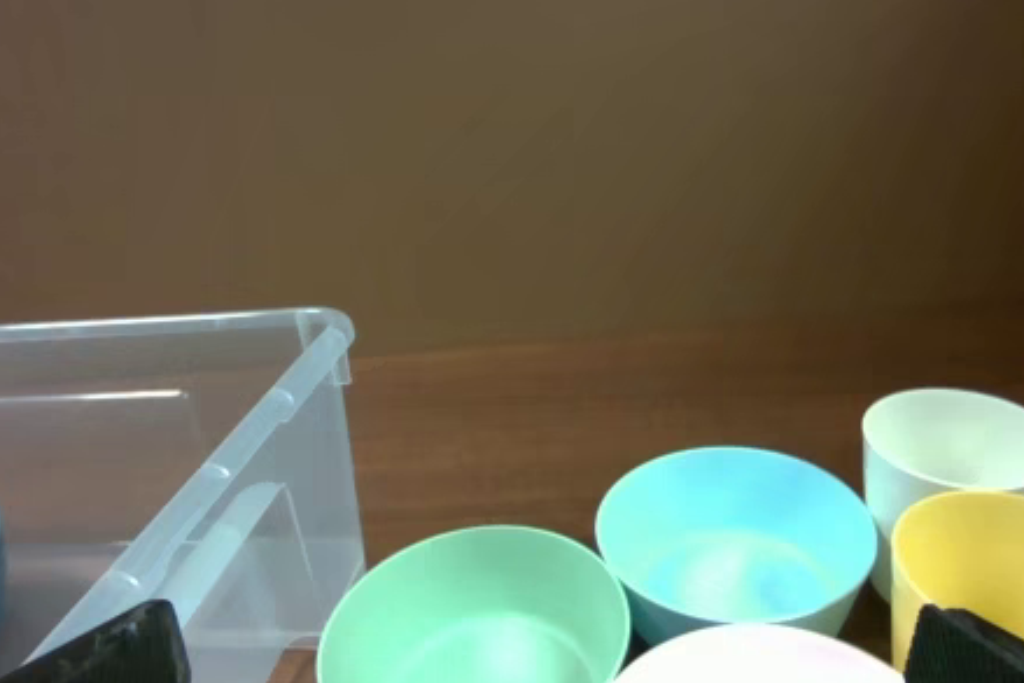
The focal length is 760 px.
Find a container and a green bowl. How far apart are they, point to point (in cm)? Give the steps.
Container: pixel (145, 432), depth ≈ 39.2 cm
Green bowl: pixel (477, 632), depth ≈ 34.1 cm
Difference across the image ≈ 19.8 cm
Depth difference = 39.2 - 34.1 = 5.1 cm
Straight-line distance = √(difference across the image² + depth difference²) = √(19.8² + 5.1²) = 20.4 cm
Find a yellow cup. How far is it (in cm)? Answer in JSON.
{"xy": [1006, 555], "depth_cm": 27.8}
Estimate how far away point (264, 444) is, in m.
0.256
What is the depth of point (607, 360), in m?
0.593
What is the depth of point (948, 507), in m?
0.276
